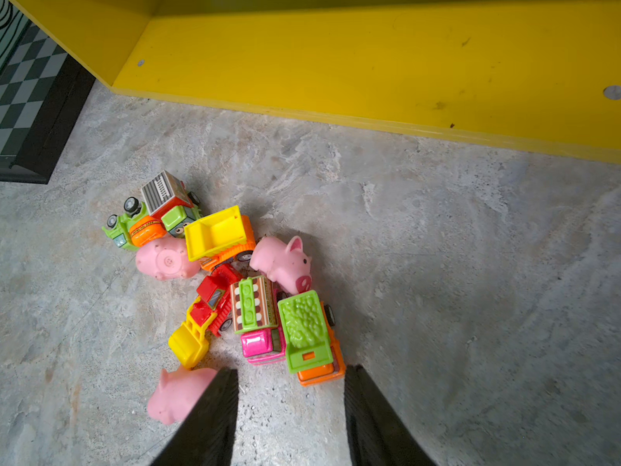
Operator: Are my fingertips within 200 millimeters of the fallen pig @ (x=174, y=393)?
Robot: Yep
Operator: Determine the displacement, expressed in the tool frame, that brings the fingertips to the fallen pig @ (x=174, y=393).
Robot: Left by 69 millimeters, down by 68 millimeters and forward by 38 millimeters
